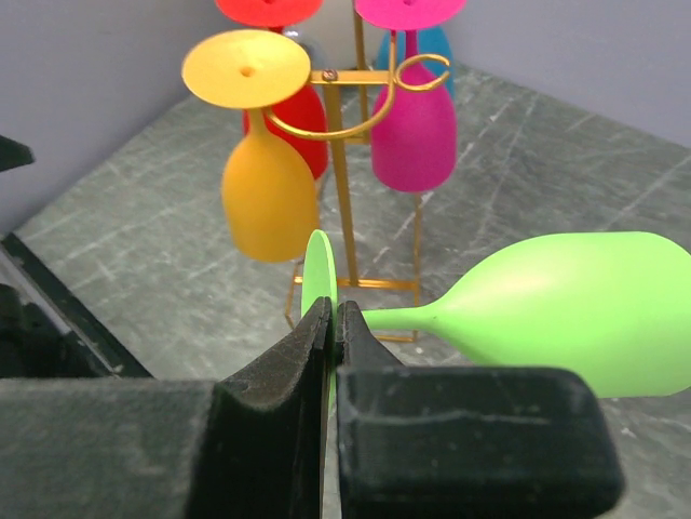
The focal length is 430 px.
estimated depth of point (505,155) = 0.639 meters
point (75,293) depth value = 0.596 meters
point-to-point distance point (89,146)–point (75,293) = 0.285 meters
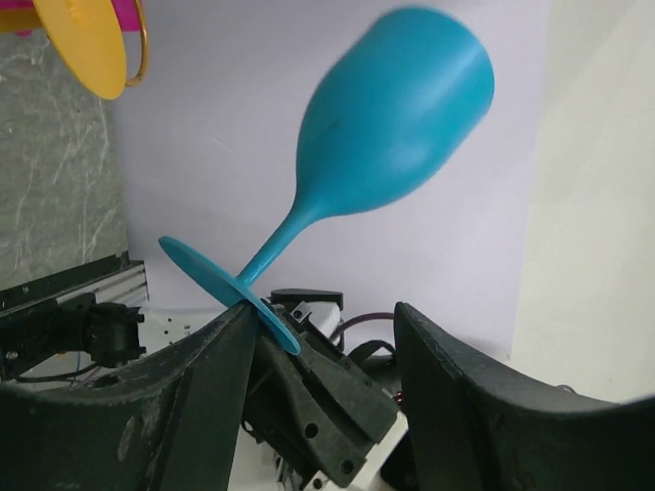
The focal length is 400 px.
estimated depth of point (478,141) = 0.802 meters
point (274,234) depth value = 0.182 meters
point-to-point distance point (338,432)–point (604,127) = 0.860 meters
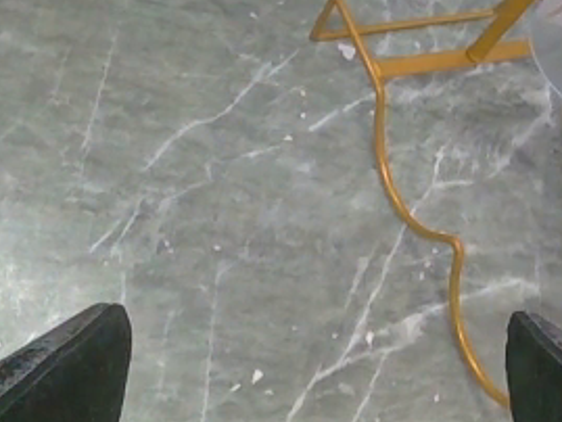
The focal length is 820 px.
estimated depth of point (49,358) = 0.118 meters
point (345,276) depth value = 0.452 meters
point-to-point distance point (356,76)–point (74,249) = 0.209 meters
